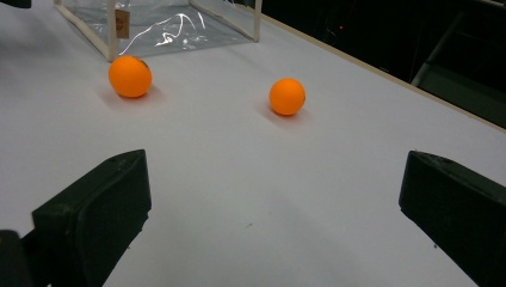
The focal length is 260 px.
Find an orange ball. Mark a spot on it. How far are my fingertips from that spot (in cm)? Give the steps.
Where the fingertips would meet: pixel (273, 158), depth ≈ 11.2 cm
Orange ball: pixel (130, 77), depth ≈ 24.5 cm
Forward = object depth - fingertip depth = 24.5 - 11.2 = 13.3 cm
Right of the fingertips ≈ -12.4 cm
Down from the fingertips ≈ -6.9 cm
Distance = √(forward² + right² + down²) = √(13.3² + (-12.4)² + (-6.9)²) = 19.4 cm
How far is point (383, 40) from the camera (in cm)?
160.8
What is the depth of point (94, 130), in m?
0.221
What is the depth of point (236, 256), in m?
0.161
